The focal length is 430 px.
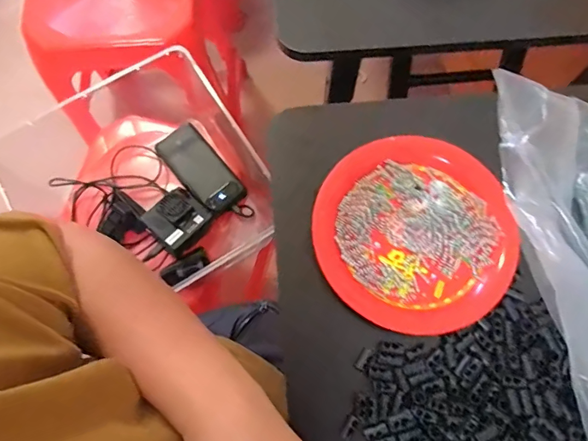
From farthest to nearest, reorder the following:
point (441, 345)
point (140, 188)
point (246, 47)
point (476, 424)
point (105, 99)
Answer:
1. point (246, 47)
2. point (105, 99)
3. point (140, 188)
4. point (441, 345)
5. point (476, 424)

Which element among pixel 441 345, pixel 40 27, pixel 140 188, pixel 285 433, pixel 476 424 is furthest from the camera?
pixel 40 27

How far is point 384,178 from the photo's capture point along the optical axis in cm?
38.3

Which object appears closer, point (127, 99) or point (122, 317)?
point (122, 317)

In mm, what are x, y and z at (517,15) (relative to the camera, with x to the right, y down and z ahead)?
(281, -258, 539)

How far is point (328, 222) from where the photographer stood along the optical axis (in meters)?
0.366

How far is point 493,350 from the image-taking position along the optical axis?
0.338 meters

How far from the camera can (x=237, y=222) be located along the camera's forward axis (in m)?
0.680

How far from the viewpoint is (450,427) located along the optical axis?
0.316 meters

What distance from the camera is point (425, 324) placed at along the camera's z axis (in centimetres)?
34.8

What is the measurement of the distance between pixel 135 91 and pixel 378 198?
0.845m

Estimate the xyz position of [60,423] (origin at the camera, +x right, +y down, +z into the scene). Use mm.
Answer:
(-98, 86, 181)

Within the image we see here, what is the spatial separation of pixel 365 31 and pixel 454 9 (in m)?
0.119

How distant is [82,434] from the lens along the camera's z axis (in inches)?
7.34

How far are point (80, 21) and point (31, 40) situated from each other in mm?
96

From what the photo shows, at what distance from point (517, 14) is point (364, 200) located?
36.4 centimetres

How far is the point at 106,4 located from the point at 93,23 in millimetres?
45

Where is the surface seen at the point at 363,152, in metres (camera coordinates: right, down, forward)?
(0.062, -0.061, 0.383)

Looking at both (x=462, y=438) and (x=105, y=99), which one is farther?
(x=105, y=99)

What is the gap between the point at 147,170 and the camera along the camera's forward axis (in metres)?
0.738

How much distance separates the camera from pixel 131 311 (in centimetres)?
26.5

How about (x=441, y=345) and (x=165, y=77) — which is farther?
(x=165, y=77)

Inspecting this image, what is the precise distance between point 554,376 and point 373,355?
5.33 inches
